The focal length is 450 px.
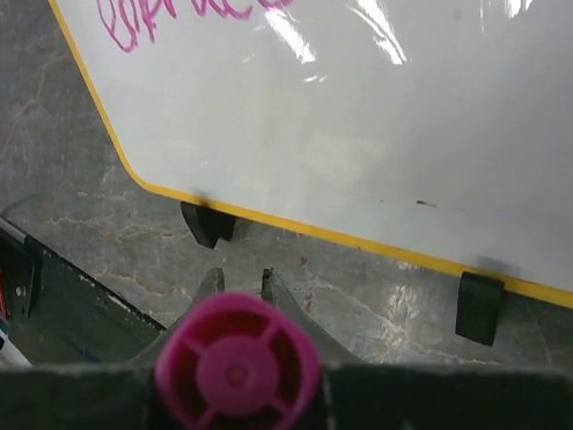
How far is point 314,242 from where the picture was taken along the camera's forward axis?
0.777 ft

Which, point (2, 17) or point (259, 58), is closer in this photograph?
point (259, 58)

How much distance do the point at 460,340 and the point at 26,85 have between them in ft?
1.574

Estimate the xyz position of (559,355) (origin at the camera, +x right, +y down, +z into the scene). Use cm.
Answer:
(10.0, 5.1, 17.1)

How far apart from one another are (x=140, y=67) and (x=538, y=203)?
0.181m

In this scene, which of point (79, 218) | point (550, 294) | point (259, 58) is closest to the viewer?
point (550, 294)

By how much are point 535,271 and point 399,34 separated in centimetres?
8.4

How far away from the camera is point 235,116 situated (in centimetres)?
19.5

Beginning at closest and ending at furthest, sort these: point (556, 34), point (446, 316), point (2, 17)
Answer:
point (556, 34) < point (446, 316) < point (2, 17)

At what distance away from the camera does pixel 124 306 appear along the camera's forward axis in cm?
33.6

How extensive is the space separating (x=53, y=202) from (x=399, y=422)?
0.442 metres

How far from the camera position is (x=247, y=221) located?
0.870ft

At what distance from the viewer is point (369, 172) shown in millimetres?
166

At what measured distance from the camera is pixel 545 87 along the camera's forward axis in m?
0.117

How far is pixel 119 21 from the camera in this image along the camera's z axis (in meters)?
0.209

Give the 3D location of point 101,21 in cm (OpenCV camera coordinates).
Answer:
(-9.2, -9.6, 21.9)

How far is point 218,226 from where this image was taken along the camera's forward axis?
25.8 centimetres

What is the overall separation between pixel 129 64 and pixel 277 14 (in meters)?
0.104

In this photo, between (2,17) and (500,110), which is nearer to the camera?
(500,110)

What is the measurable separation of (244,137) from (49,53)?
338 millimetres

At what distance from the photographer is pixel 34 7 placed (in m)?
0.454

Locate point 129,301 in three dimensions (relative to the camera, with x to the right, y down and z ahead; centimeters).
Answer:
(-12.0, 6.6, 33.5)
